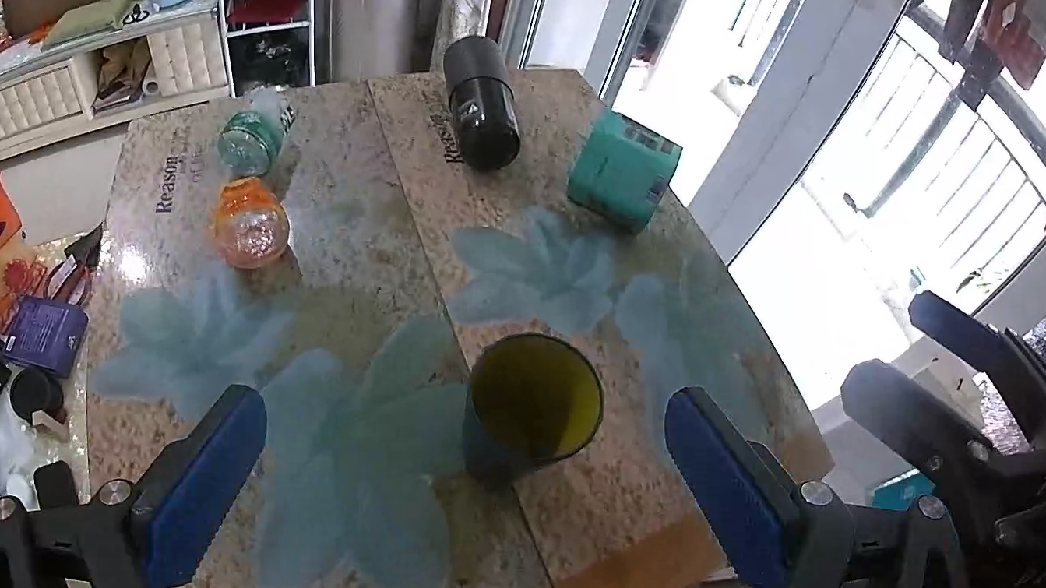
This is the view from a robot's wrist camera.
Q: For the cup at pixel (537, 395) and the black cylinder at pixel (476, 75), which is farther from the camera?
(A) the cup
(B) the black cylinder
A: (B)
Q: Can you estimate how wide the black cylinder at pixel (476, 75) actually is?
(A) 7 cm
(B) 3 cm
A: (A)
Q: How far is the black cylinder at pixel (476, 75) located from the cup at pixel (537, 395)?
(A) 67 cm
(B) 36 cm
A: (B)
